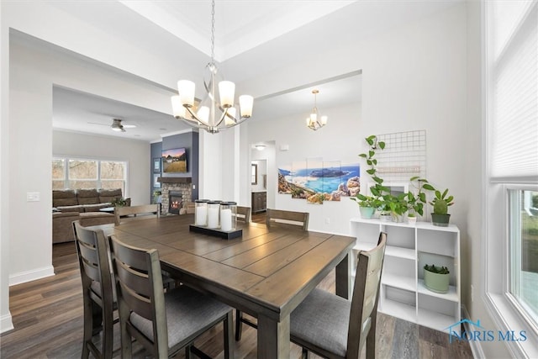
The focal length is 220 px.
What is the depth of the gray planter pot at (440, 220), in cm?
182.9
